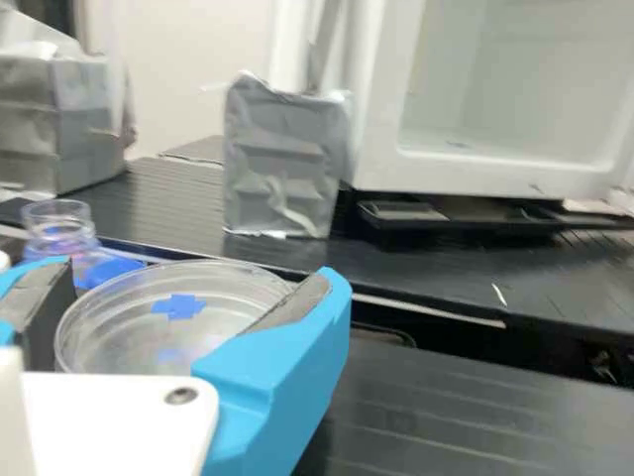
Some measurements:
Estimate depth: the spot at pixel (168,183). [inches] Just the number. 18.5
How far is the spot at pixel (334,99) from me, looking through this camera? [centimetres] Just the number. 32.6
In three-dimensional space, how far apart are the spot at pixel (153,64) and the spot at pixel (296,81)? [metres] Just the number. 0.955
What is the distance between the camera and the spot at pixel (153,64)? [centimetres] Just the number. 111.5
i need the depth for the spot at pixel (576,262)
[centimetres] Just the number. 38.4
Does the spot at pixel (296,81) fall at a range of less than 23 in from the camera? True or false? true
